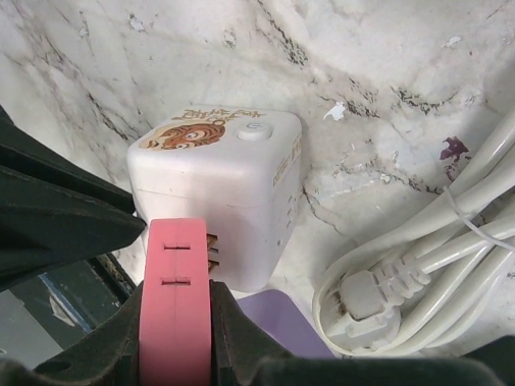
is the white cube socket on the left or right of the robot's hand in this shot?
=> right
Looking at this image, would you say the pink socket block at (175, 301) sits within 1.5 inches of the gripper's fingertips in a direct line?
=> No.
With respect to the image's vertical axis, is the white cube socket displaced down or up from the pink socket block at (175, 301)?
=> up
